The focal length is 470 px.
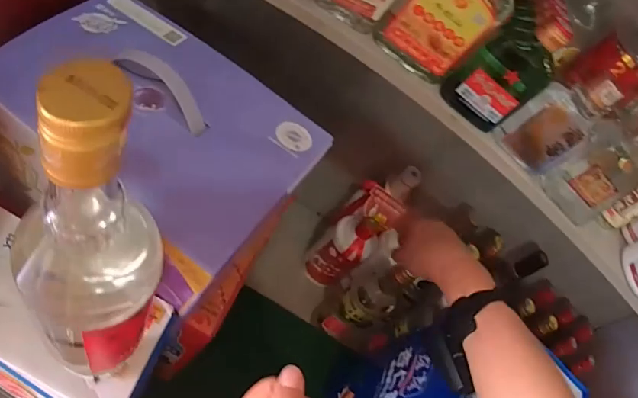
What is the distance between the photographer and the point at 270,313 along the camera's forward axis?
71.0 cm

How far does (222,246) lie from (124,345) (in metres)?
0.092

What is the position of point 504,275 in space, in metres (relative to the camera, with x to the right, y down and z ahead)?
(0.328, 0.122, 0.777)

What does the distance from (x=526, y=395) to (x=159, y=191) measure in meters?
0.289

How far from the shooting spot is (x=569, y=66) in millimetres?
484

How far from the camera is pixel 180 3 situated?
661 millimetres

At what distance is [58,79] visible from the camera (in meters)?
0.119

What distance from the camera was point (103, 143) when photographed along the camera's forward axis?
12.8cm

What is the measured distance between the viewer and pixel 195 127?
1.122ft

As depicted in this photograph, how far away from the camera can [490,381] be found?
32.5 cm

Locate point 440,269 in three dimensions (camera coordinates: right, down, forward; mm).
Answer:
(111, 61, 414)

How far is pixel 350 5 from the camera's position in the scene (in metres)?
0.383

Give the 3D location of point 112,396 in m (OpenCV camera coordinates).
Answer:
(-0.147, 0.136, 0.288)

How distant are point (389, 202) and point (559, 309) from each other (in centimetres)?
38.4

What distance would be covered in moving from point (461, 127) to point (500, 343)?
199 millimetres

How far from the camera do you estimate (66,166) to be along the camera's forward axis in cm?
12.8
